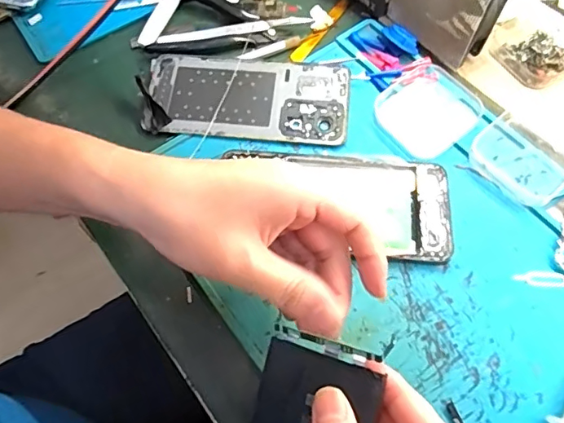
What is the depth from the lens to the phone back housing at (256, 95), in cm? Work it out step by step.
Opposite edges: (140, 91), (349, 105)
Actual size across the view ≈ 16.6 cm
Size in the image = √((349 − 140)² + (105 − 91)²) = 209 px
Focal length ≈ 510 px
Distance from the camera = focal length × actual size / size in the image = 510 × 16.6 / 209 = 40.5 cm
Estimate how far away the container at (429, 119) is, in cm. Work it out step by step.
Opposite edges: (396, 146), (462, 86)
Actual size across the view ≈ 6.8 cm
Size in the image = √((462 − 396)² + (146 − 86)²) = 89 px
Distance from the camera = focal length × actual size / size in the image = 510 × 6.8 / 89 = 39.0 cm
